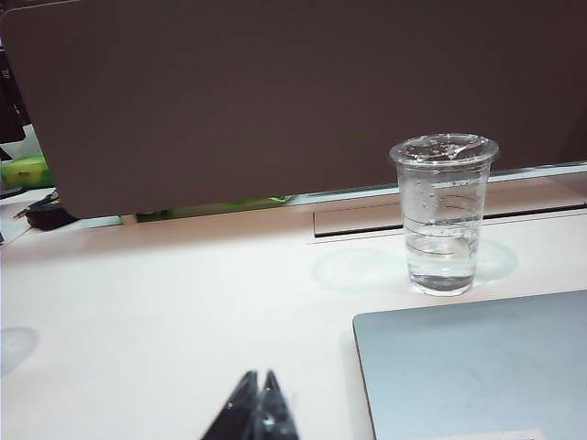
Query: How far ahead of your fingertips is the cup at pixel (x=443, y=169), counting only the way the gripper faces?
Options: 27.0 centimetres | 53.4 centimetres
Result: 27.0 centimetres
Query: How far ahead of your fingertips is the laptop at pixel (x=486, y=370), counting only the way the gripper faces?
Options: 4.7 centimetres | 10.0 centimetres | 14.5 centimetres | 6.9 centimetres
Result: 14.5 centimetres
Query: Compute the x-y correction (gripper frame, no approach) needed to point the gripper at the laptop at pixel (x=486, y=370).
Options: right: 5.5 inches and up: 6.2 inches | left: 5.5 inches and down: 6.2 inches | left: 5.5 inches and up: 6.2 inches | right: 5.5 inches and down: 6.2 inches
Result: right: 5.5 inches and down: 6.2 inches
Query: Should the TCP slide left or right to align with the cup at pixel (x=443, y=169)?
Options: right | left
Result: right
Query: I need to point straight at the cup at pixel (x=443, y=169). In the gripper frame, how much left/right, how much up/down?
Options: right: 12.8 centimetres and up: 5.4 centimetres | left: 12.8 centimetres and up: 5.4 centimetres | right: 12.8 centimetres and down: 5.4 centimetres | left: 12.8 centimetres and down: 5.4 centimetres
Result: right: 12.8 centimetres and down: 5.4 centimetres
